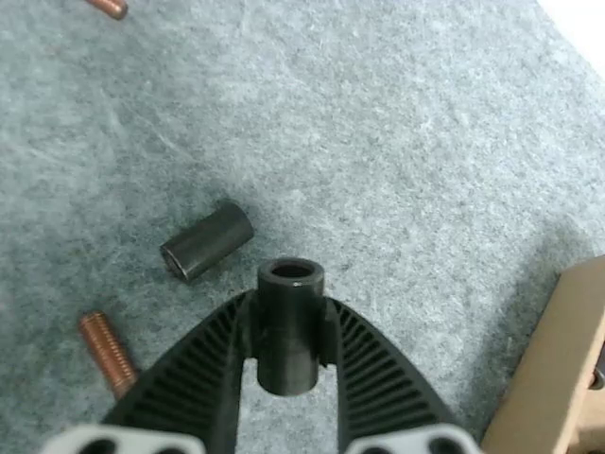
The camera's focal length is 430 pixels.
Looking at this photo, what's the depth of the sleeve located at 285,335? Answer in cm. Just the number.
11.7
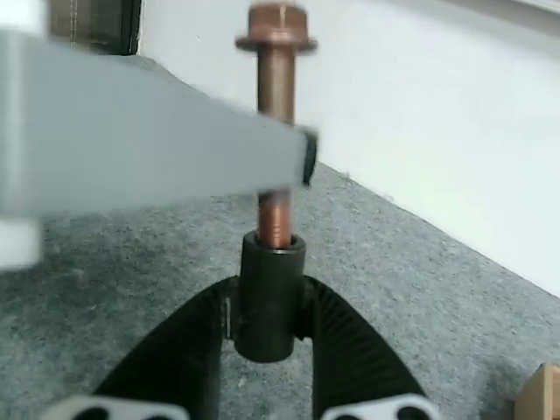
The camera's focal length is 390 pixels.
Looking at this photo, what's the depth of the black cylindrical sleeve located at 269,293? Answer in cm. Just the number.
10.7
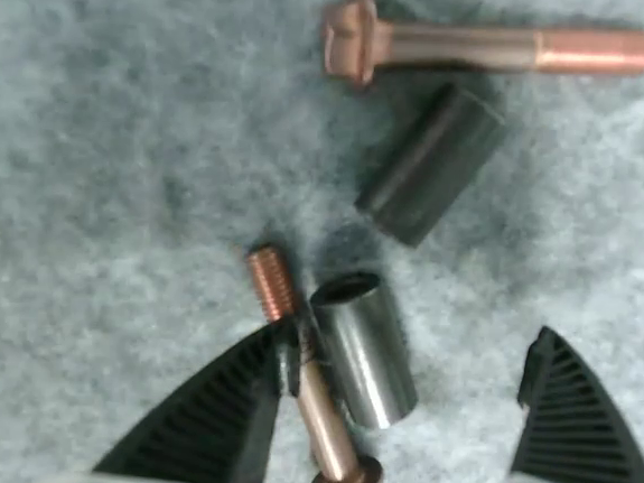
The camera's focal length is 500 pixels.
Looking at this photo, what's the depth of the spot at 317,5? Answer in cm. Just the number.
10.9
